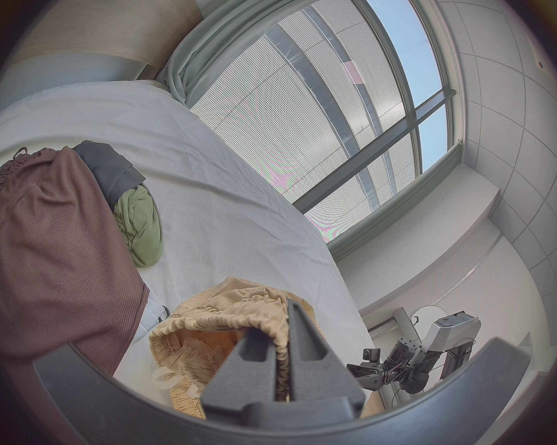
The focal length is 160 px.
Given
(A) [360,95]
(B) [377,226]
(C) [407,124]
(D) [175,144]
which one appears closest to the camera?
(D) [175,144]

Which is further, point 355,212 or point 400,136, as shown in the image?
point 355,212

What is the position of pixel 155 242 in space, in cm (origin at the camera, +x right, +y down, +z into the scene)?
(-19.7, 3.3, 20.7)

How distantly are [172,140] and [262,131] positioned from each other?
30.97 inches

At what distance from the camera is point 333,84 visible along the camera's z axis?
0.903m

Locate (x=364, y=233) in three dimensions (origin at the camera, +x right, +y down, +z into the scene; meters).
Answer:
(1.139, 0.148, 1.891)

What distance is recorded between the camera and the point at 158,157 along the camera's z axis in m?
0.337

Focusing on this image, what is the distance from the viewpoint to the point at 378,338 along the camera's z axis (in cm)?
184.1

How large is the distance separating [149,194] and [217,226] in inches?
7.39

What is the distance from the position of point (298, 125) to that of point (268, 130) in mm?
246

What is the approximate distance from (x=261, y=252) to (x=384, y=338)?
109.01 inches

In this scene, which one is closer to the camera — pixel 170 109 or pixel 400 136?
pixel 170 109

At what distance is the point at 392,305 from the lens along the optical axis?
1910 mm

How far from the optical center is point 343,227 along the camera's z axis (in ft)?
6.277

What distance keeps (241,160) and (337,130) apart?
876 mm

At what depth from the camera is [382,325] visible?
5.950 ft

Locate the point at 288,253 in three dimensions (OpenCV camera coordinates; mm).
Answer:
(44, 136, 670)

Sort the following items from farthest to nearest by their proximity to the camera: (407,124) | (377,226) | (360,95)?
(377,226) → (407,124) → (360,95)

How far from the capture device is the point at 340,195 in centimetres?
157.8

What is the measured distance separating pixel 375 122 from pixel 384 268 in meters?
1.729

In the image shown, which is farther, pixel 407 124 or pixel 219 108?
pixel 407 124

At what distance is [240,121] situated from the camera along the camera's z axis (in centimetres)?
97.5

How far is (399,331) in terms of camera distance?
1699 mm
